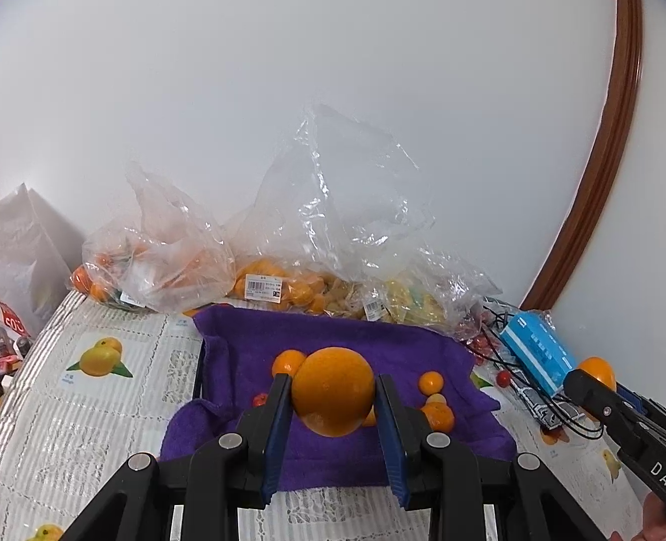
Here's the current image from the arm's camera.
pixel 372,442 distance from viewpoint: 276 millimetres.
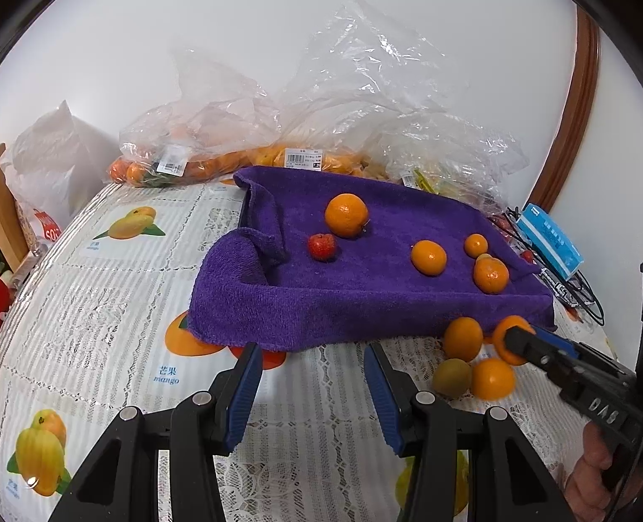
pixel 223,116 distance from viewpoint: 242 millimetres.
